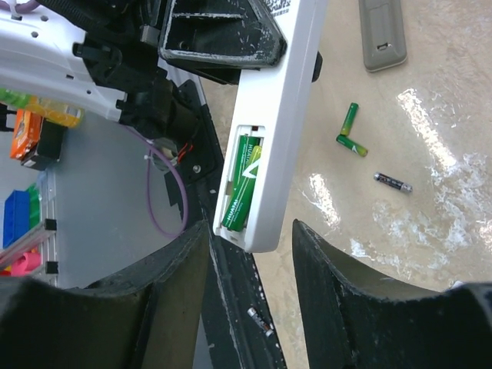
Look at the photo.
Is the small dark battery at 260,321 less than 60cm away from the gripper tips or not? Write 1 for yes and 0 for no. 1
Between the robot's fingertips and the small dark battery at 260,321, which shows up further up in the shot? the robot's fingertips
